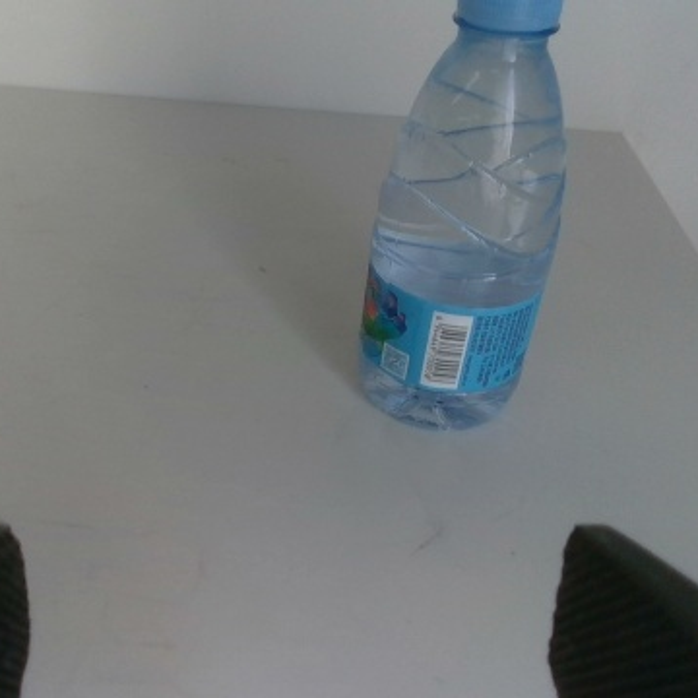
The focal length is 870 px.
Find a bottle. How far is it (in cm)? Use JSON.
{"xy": [468, 222], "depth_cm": 28.5}
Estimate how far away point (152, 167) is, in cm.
53.8
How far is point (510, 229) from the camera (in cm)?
28.5
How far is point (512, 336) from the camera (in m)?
0.310
